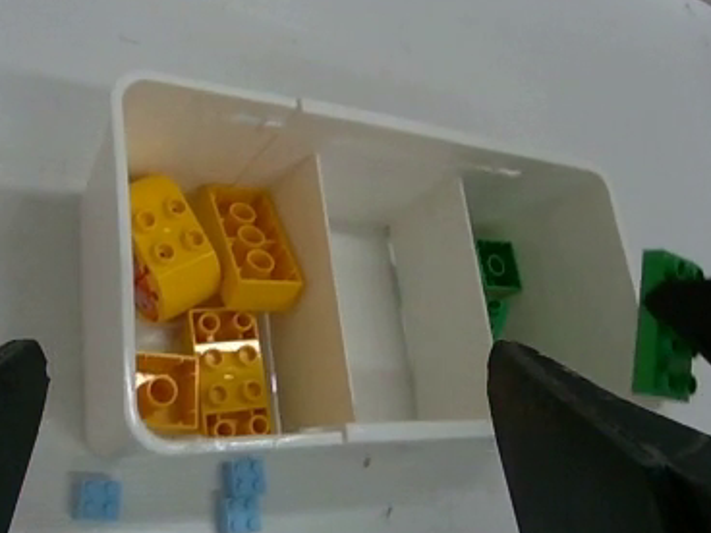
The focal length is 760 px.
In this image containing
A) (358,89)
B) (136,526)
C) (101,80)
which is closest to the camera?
(136,526)

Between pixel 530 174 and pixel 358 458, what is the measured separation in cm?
17.4

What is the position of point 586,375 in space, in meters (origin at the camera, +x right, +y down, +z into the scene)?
(0.125, 0.060, 0.420)

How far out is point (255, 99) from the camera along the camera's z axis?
305 mm

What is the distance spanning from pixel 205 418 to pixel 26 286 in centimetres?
9.6

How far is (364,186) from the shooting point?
388 millimetres

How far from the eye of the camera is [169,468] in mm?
326

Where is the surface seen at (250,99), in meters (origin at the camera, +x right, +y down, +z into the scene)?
(-0.043, -0.067, 0.304)

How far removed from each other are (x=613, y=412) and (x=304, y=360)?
0.244m

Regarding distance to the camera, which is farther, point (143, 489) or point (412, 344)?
point (412, 344)

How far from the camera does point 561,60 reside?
0.619 m

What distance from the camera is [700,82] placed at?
74.8 cm

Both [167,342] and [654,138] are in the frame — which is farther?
[654,138]

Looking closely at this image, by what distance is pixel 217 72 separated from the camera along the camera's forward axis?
1.368 ft

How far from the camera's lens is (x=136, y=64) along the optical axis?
388mm

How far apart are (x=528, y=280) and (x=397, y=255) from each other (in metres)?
0.084

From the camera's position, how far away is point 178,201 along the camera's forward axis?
0.325 metres

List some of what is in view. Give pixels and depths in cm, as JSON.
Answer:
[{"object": "blue legos", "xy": [242, 481], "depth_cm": 33.2}]
